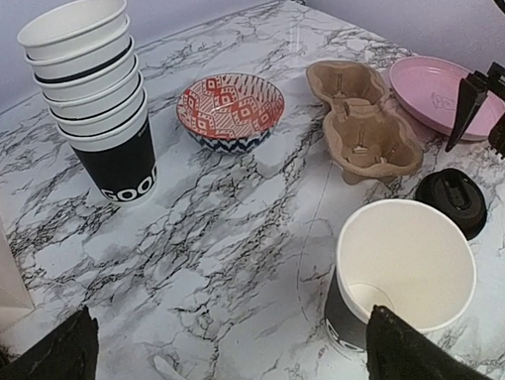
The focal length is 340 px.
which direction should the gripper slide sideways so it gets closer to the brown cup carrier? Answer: right
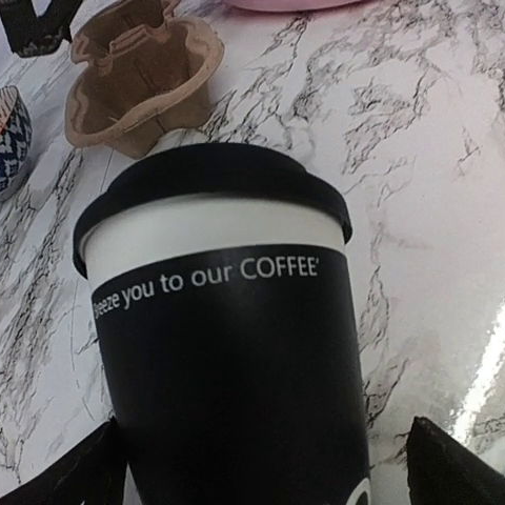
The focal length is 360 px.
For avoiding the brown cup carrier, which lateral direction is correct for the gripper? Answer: right
